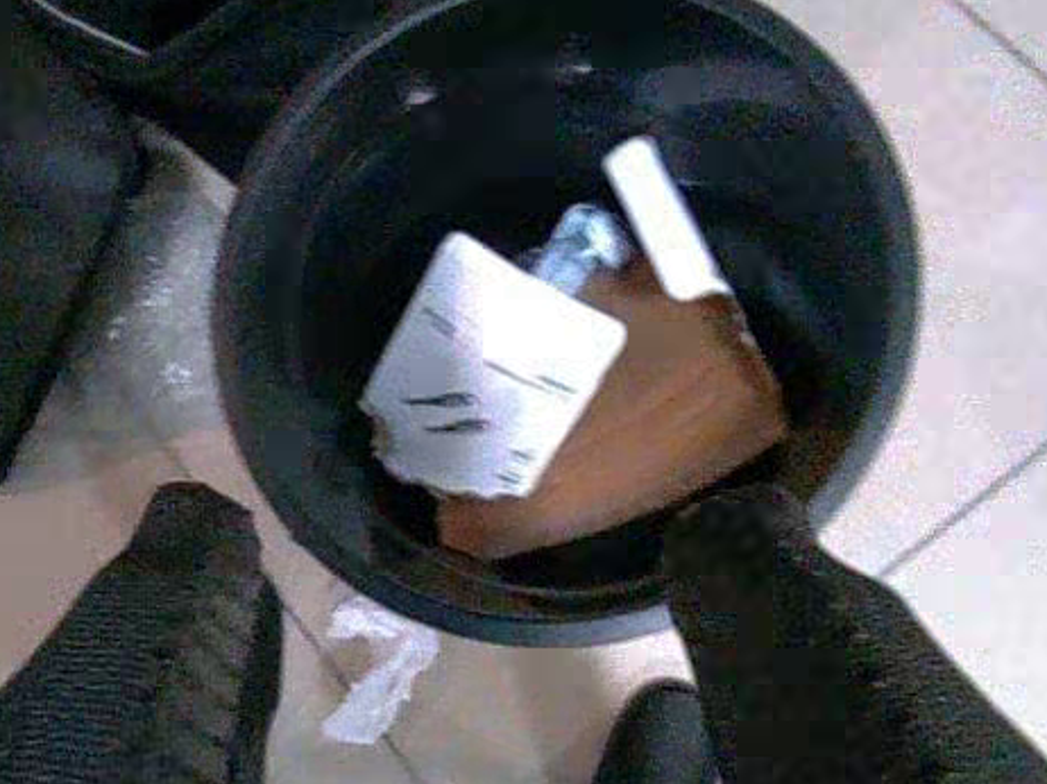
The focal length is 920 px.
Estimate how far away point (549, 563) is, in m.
0.451
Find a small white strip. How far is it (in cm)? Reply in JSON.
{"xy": [662, 216], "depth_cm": 40.6}
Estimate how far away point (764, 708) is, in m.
0.082
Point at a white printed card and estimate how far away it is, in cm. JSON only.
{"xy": [492, 368], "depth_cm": 42.6}
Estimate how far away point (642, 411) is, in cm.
43.8
